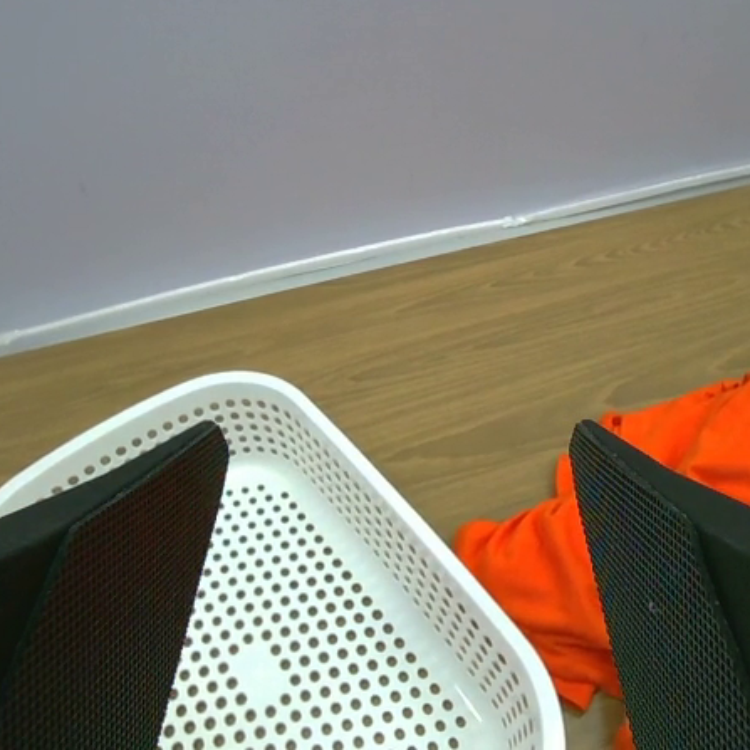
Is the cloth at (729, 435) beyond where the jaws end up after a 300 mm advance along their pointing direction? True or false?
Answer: False.
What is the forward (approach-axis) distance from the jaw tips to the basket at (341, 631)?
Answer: The forward offset of the basket from the gripper's fingertips along the tool axis is 48 mm.
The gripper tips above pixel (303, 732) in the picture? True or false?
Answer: True.
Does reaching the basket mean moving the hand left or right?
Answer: Aligning the TCP with the basket requires a shift to the left.
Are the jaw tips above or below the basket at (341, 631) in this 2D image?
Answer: The jaw tips appear above the basket at (341, 631) in the 2D image.
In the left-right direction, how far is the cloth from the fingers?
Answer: Relative to the jaws, the side-to-side position of the cloth is 214 mm to the right.
